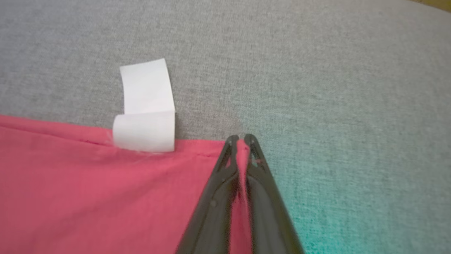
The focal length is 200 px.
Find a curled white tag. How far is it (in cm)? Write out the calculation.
Position in the image: (147, 116)
Opposite edges: (123, 105), (174, 105)
Apparent size = 174 − 123 = 51 px
Physical size ≈ 2.7 cm
Distance from the camera = focal length × physical size / apparent size = 200 × 2.7 / 51 = 10.6 cm
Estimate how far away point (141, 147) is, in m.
0.099
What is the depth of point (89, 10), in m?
0.137
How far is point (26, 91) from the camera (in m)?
0.107
